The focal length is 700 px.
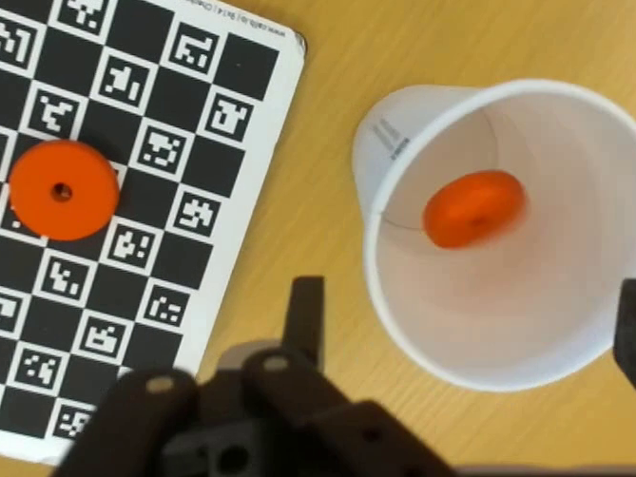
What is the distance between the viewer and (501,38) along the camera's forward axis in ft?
0.901

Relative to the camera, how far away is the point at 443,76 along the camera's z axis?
27.7 cm

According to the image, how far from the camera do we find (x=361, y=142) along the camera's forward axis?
25.6 centimetres

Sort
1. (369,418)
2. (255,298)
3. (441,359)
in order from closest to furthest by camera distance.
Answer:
(369,418), (441,359), (255,298)

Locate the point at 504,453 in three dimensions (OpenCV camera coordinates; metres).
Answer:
(0.093, 0.107, 0.346)

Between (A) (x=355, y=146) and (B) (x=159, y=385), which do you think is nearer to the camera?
(B) (x=159, y=385)

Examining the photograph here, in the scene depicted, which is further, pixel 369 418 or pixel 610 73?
pixel 610 73

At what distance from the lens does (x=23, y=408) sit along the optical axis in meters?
0.288

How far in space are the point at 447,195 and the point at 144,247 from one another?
0.397 feet

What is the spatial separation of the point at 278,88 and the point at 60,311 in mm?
121

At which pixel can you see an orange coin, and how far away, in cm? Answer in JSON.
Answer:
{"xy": [473, 210], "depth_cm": 27.1}

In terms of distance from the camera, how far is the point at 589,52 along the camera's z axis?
0.280m

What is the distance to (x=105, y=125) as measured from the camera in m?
0.260

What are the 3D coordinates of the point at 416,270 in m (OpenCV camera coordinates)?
(0.038, 0.012, 0.266)

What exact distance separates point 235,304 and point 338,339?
1.94 inches

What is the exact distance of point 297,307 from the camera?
0.474 feet

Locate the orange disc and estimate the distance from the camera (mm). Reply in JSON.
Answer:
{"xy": [77, 179], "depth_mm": 254}

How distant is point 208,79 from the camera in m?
0.259

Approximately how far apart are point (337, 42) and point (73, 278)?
0.451ft
